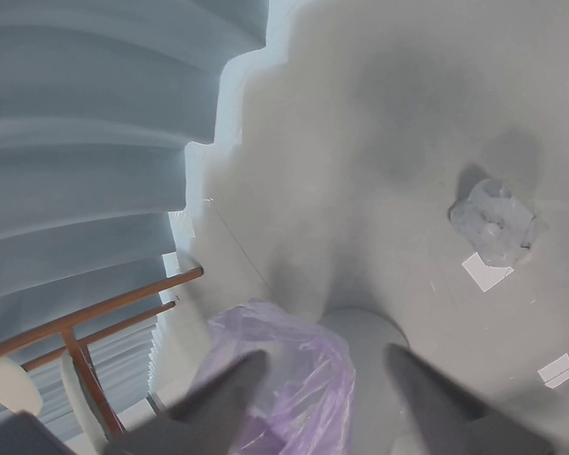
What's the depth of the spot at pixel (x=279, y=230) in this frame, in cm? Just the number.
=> 39.9
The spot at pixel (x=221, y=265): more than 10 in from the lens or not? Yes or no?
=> yes
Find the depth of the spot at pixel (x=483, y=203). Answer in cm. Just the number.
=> 16.6
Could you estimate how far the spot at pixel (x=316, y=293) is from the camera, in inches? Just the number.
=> 14.7
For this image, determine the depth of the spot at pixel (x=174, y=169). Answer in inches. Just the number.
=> 20.0
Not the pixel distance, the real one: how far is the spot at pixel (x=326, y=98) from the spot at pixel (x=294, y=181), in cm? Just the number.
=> 13.7
